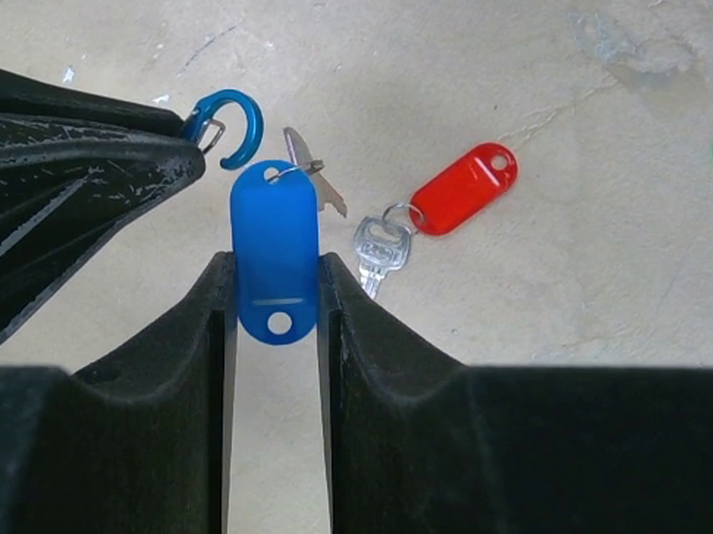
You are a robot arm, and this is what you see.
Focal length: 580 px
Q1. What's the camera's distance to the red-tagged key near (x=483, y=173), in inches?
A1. 9.3 inches.

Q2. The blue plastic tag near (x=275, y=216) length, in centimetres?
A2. 4.7 centimetres.

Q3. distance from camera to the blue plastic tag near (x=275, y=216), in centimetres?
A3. 14.5 centimetres.

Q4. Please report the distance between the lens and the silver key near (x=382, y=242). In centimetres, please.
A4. 25.4 centimetres.

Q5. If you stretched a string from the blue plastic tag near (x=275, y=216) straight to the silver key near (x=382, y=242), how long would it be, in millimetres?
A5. 119 millimetres.

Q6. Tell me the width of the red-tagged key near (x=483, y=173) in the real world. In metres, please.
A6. 0.022 metres.

